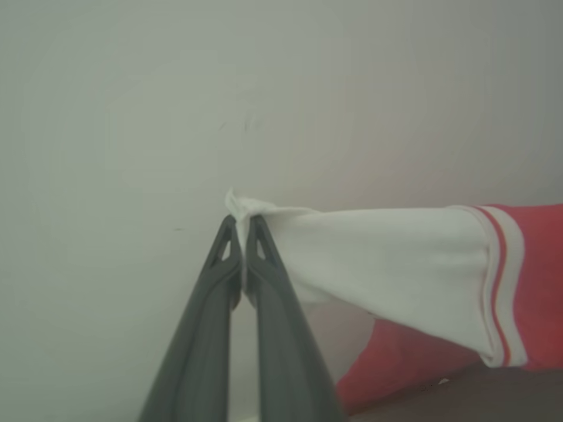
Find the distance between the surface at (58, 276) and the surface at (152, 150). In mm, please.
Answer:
~184 mm
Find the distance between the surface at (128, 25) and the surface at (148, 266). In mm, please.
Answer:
~244 mm
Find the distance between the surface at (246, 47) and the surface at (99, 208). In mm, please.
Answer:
~220 mm
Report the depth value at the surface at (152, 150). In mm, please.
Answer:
I'd say 271 mm.
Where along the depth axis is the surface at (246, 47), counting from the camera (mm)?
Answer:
Roughly 258 mm from the viewpoint.
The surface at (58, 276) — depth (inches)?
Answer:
The camera is 11.6 in from the surface at (58, 276).
